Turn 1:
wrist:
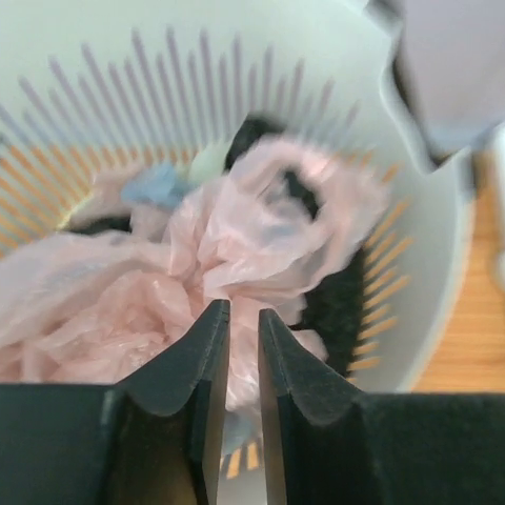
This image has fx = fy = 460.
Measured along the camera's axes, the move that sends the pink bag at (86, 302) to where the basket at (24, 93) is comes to 3.3 in to the left, 5.9 in up and 3.9 in forward.
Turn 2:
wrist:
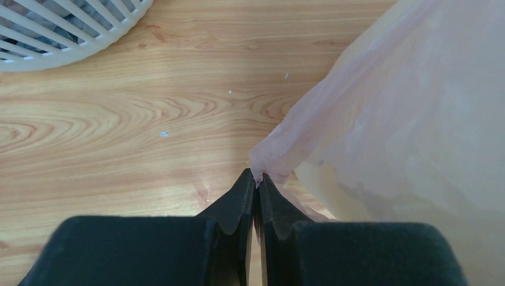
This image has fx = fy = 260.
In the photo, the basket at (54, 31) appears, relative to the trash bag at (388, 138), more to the left.
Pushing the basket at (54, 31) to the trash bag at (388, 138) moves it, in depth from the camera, farther
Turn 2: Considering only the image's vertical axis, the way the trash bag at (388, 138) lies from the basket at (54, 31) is down.
